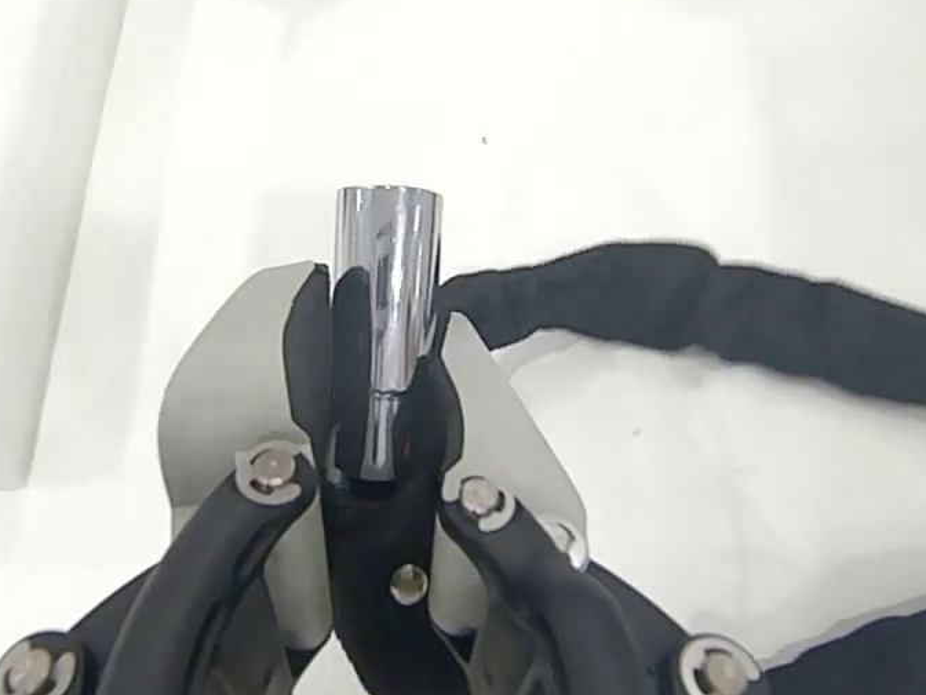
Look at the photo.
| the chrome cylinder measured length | 50 mm |
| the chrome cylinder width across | 17 mm |
